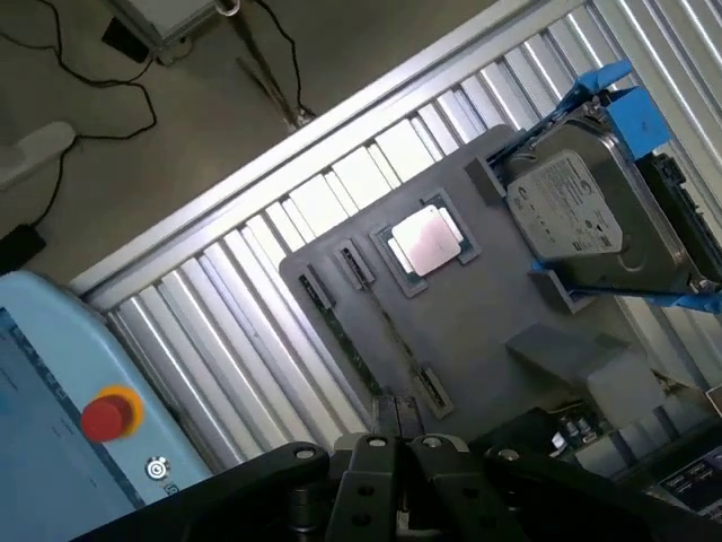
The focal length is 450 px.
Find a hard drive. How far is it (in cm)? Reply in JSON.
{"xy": [588, 213], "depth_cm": 23.6}
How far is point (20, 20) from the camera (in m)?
1.20
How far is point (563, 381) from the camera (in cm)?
23.6
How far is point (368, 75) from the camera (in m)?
1.15
